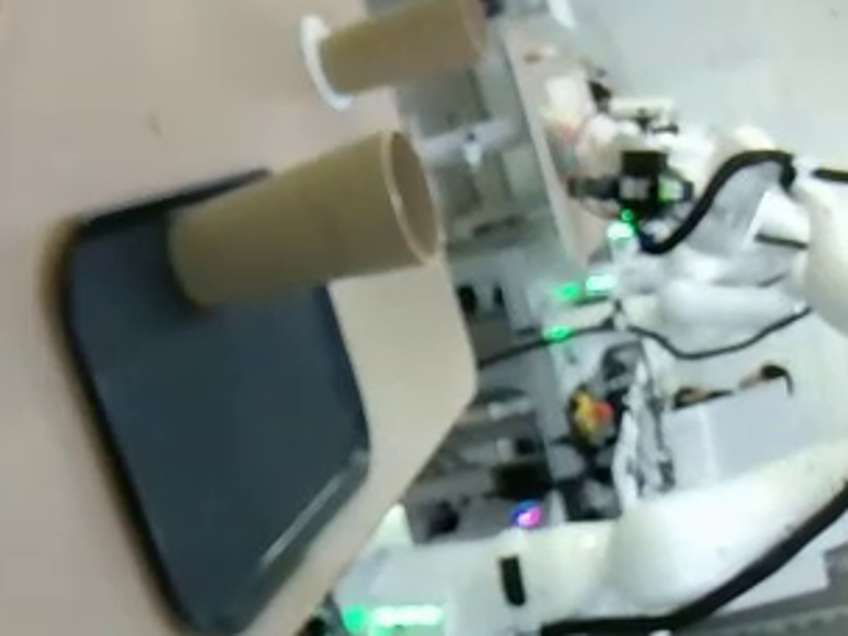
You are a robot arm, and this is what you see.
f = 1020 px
- Tapping the black tray seen at (227,408) on its right edge sends it which way, toward the centre or away from the centre of the image?
- away from the centre
- Would the horizontal pixel coordinate of the centre be larger than that of the black tray seen at (227,408)?
- yes
